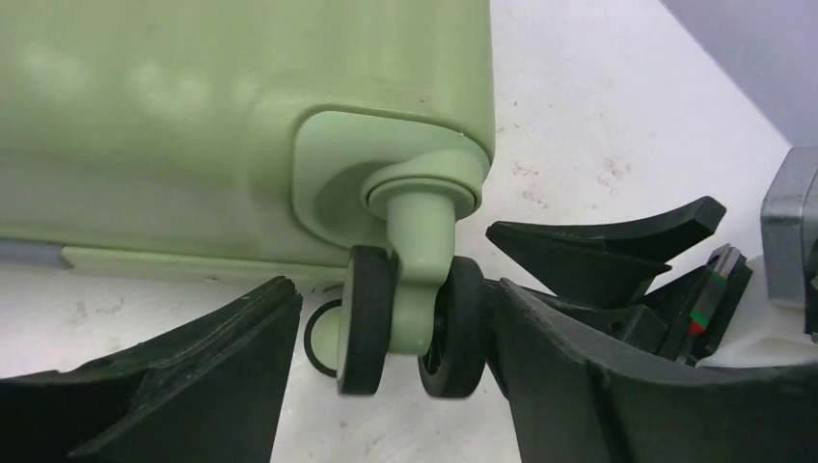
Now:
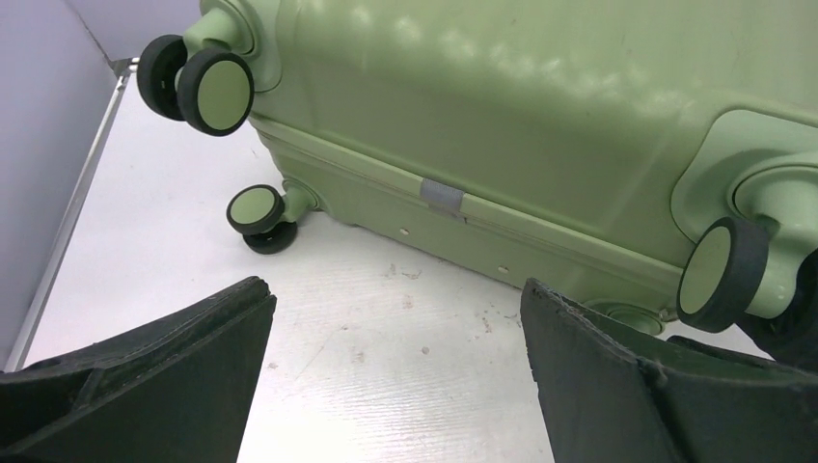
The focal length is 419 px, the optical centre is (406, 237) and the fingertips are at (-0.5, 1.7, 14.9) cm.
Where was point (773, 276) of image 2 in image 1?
[410, 316]
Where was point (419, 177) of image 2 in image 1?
out of view
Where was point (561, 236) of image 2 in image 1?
[223, 267]
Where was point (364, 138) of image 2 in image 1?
out of view
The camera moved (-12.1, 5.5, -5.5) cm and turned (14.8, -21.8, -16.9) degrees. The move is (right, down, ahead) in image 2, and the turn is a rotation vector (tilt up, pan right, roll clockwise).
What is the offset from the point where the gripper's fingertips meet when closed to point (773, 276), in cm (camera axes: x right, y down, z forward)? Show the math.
Match in image 1: (410, 316)
Lens distortion: small
Without the rotation = (410, 316) rotated by (-14.8, 21.8, 16.9) degrees = (539, 470)
Parallax in x = 539 - 773 = -234 px
Pixels from centre = 539 - 406 = 133 px
Depth = (focal length * move right - pixels from centre * move ahead) / parallax = (419 * (-12.1) - 133 * (-5.5)) / (-234) = (-5069.9 - (-731.5)) / (-234) = -4338.4 / (-234) = 18.5 cm
Right of the camera: about 16.5 cm
Down from the camera: about 1.8 cm
From the fingertips = (right, down, depth) - fingertips = (16.5, 1.8, 18.5) - (-0.5, 1.7, 14.9) = (17.0, 0.1, 3.6) cm
If I closed now, would that point be between the fingertips? no
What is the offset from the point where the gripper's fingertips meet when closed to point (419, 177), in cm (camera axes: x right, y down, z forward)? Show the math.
Match in image 1: out of view, so can't triangulate
Estimated depth: about 29.9 cm
Right of the camera = (x - centre x) * depth / focal length = (419 - 406) * 29.9 / 419 = 0.9 cm
Down from the camera = (y - centre y) * depth / focal length = (177 - 237) * 29.9 / 419 = -4.3 cm
From the fingertips = (right, down, depth) - fingertips = (0.9, -4.3, 29.9) - (-0.5, 1.7, 14.9) = (1.4, -6.0, 15.0) cm
If I closed now, would that point be between the fingertips? no
